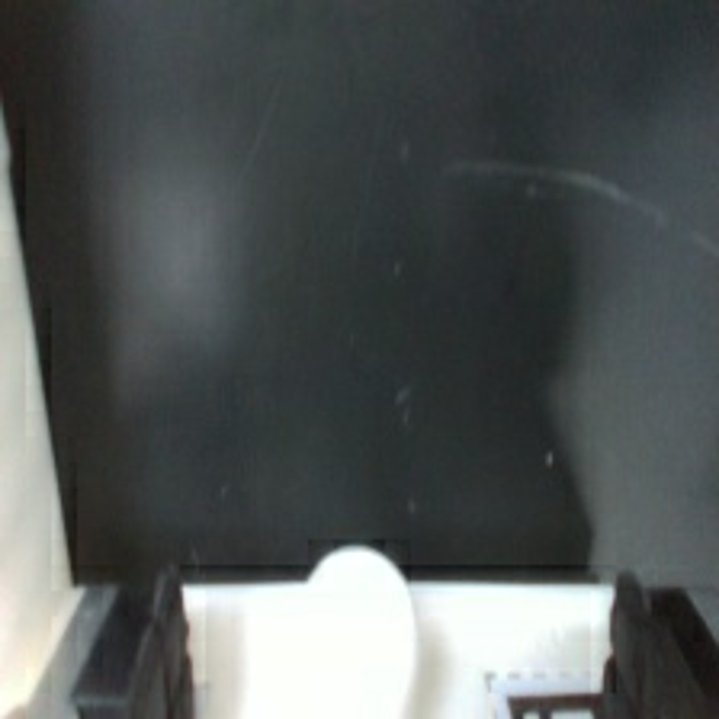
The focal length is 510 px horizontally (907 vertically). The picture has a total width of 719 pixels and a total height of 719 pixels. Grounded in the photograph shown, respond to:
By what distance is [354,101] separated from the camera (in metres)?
0.08

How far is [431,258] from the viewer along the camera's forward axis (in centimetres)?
9.2

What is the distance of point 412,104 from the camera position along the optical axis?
0.09 m

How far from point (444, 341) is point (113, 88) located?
62 millimetres

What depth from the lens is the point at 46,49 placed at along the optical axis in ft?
0.26

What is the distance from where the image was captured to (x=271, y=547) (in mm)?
106

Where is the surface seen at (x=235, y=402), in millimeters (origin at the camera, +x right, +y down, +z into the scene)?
(-25, 5, 97)

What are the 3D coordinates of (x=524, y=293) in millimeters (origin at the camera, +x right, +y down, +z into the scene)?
(30, -6, 95)

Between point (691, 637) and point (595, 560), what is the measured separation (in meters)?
0.04

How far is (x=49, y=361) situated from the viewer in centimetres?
9.3

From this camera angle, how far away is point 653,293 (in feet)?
0.32

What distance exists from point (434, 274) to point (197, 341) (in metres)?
0.04

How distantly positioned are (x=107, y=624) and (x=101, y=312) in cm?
3.3

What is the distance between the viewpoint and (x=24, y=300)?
89 mm

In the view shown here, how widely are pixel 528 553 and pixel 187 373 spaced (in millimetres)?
72

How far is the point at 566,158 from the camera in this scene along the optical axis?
89 mm

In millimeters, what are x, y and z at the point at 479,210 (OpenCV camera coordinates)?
(20, -14, 90)
